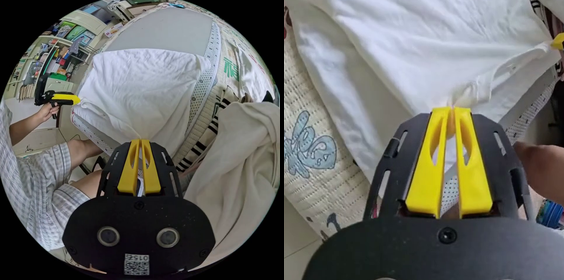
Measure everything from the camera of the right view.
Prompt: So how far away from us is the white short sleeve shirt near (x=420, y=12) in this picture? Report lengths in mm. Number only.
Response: 178

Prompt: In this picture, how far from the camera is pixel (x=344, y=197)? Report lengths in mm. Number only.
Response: 196

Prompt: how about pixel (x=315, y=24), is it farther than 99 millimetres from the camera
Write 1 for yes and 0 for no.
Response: 1

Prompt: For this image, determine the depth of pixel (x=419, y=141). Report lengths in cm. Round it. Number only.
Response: 9

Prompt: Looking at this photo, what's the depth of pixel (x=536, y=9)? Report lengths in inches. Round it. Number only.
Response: 11

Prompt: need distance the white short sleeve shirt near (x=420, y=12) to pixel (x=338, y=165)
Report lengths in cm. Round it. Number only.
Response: 22

